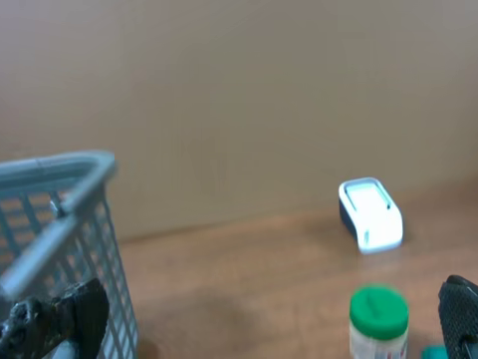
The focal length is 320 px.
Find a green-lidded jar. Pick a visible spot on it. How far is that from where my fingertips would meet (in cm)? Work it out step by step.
Where the fingertips would meet: pixel (272, 295), depth: about 9.5 cm
Green-lidded jar: pixel (378, 308), depth: about 36.9 cm
Forward = object depth - fingertip depth = 36.9 - 9.5 = 27.4 cm
Right of the fingertips: about 12.0 cm
Down from the fingertips: about 11.3 cm
Total distance = sqrt(forward^2 + right^2 + down^2) = sqrt(27.4^2 + 12.0^2 + 11.3^2) = 32.0 cm
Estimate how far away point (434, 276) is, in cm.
51.8
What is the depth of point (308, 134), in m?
0.692
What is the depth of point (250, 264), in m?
0.602
